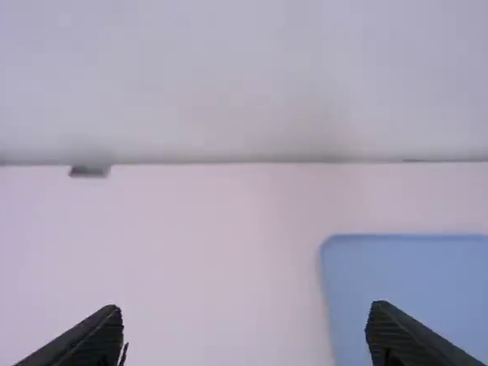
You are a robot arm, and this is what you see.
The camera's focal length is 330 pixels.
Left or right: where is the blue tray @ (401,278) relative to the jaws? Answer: Right
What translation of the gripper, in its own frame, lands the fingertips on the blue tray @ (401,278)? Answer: Right 20.3 centimetres, down 20.0 centimetres, forward 26.8 centimetres
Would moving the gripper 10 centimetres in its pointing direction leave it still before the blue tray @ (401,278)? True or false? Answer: True
